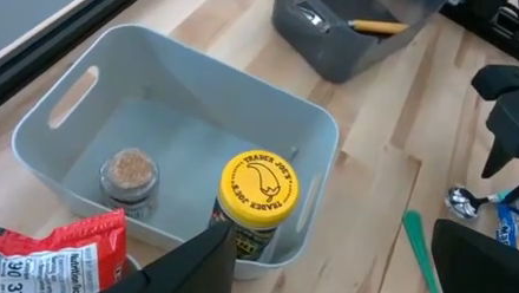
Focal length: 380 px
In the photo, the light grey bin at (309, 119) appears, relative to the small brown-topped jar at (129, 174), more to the right.
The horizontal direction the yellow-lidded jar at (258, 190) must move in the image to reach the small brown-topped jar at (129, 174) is left.
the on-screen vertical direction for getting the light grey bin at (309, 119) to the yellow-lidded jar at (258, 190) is down
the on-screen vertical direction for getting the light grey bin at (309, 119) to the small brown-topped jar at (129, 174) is down
